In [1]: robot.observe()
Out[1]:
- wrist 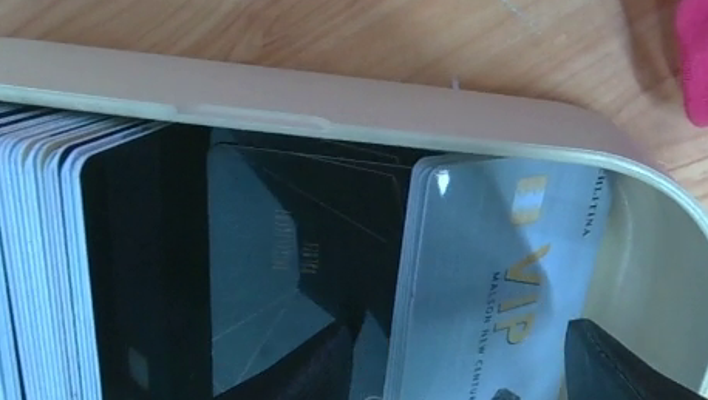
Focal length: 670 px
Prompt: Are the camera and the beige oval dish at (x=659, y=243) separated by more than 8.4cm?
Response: yes

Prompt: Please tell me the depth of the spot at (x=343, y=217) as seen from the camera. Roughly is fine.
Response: about 14cm

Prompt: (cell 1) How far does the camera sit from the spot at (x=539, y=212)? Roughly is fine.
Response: about 14cm

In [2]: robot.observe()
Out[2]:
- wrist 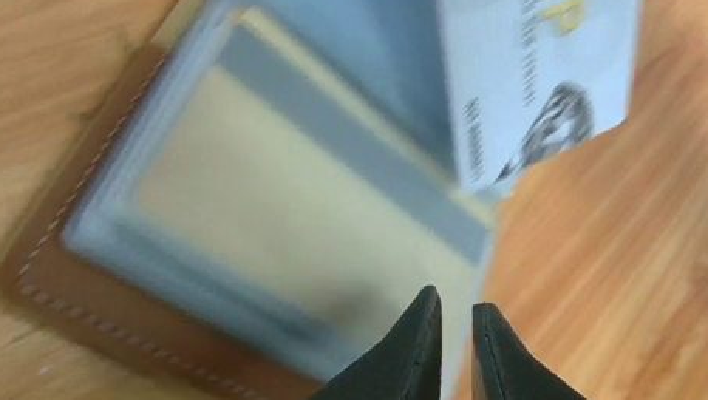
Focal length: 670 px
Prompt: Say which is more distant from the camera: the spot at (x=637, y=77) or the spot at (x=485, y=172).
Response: the spot at (x=637, y=77)

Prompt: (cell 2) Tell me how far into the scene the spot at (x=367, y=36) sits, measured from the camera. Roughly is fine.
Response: about 16cm

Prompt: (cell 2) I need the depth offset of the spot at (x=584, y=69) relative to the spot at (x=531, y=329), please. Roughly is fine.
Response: about -5cm

